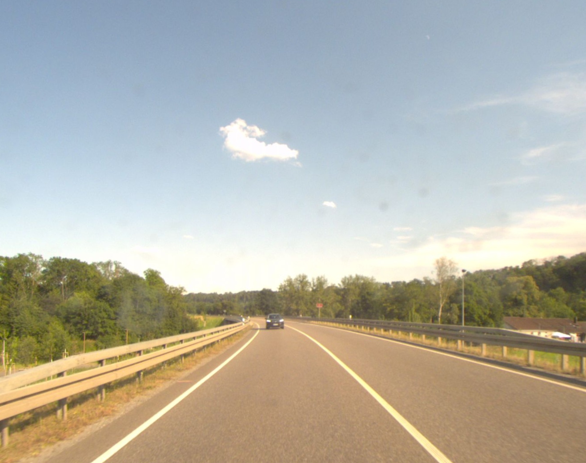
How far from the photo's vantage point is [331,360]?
1255cm

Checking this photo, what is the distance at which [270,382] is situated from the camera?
29.8ft

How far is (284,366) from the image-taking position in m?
12.0

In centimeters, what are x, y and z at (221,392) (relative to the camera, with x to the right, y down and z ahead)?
(-153, 343, 825)

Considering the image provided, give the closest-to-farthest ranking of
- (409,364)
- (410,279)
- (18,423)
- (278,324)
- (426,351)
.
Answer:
(18,423)
(409,364)
(426,351)
(278,324)
(410,279)

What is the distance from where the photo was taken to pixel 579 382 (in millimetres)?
7915

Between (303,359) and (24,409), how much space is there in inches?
404

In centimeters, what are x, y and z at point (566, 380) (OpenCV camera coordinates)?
(589, 314, 816)

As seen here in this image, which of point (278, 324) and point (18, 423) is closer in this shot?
point (18, 423)

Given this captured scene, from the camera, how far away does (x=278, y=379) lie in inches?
380

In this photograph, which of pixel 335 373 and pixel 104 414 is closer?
pixel 104 414

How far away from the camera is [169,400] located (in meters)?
7.68

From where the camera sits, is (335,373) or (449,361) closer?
(335,373)

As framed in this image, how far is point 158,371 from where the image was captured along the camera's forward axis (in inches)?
450

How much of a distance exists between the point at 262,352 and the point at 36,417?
1258cm

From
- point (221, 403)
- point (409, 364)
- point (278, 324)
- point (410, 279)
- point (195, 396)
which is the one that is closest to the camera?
point (221, 403)

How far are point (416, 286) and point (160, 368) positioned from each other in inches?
2804

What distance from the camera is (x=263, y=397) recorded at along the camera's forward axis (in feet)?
25.0

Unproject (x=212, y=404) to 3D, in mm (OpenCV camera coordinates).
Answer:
(-1497, 3209, 7127)

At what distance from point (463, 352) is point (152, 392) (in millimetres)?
10784

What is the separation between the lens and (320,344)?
19.2 meters

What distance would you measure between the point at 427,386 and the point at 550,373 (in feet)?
11.6

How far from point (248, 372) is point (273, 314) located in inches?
1267
